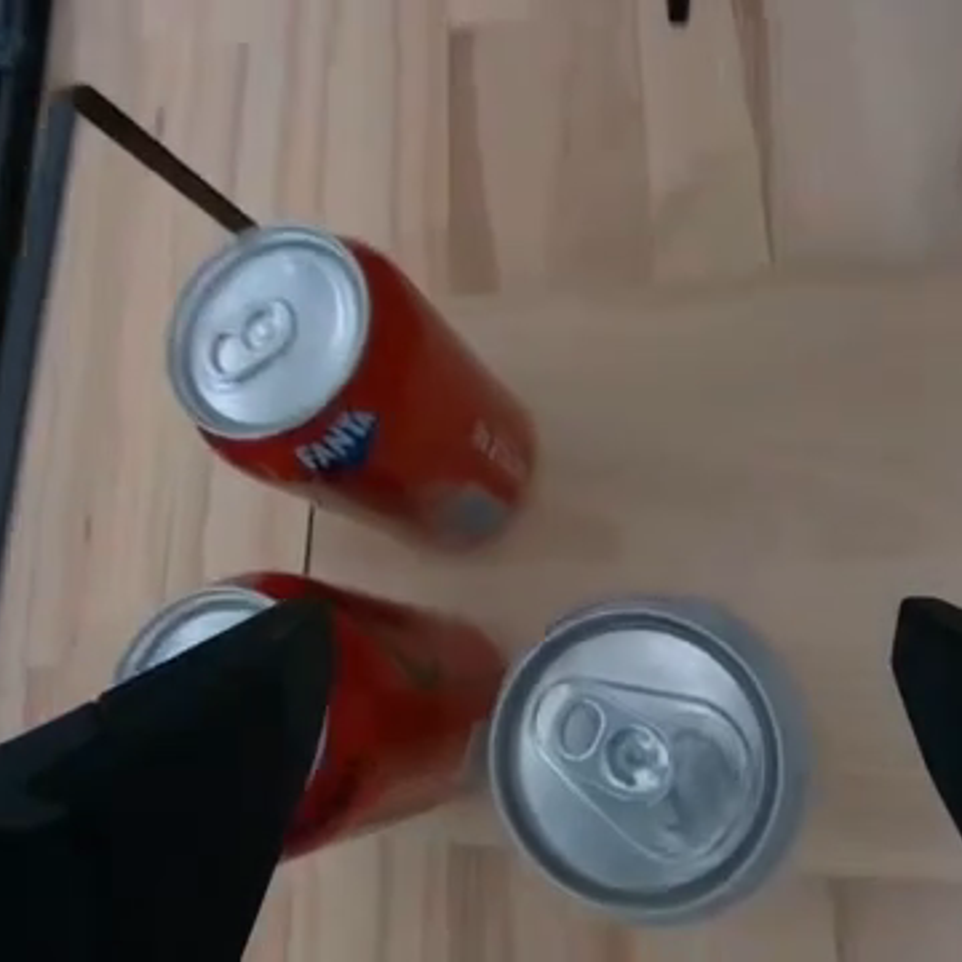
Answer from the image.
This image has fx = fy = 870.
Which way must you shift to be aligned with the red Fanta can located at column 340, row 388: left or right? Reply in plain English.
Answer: Easy: left.
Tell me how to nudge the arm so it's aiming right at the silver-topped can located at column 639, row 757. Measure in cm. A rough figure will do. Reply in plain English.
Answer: Approximately 1 centimetre to the right and 4 centimetres down.
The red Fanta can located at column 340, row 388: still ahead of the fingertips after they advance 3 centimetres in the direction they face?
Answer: Yes.
